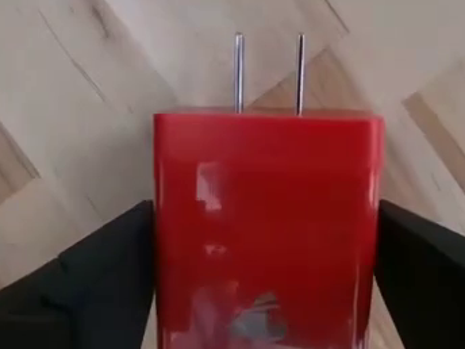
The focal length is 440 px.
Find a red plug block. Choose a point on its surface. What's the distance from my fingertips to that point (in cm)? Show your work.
Where the fingertips would meet: pixel (273, 215), depth ≈ 10.9 cm
Red plug block: pixel (265, 250), depth ≈ 8.1 cm
Forward = object depth − fingertip depth = 8.1 − 10.9 = -2.8 cm
Right of the fingertips ≈ -0.4 cm
Down from the fingertips ≈ 0.2 cm
Distance = √(forward² + right² + down²) = √((-2.8)² + (-0.4)² + 0.2²) = 2.8 cm
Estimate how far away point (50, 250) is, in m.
0.108
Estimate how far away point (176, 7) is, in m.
0.095
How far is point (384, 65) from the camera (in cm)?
9.1
